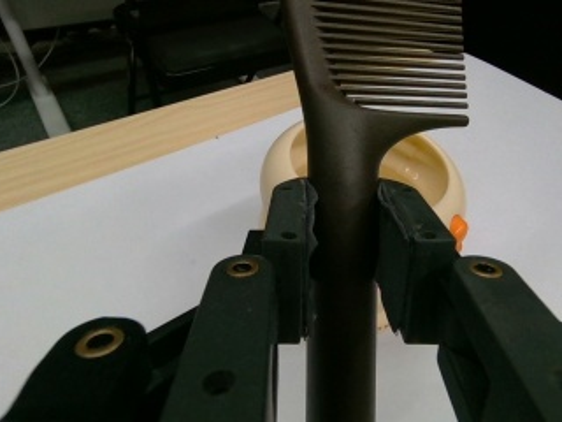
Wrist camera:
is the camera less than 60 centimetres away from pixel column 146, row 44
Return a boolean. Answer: false
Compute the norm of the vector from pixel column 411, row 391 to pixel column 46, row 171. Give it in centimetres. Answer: approximately 32.2 centimetres
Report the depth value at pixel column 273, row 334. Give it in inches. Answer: approximately 2.4 inches
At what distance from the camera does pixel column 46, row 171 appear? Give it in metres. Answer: approximately 0.332 metres
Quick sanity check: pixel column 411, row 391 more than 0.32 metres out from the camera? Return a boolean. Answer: false
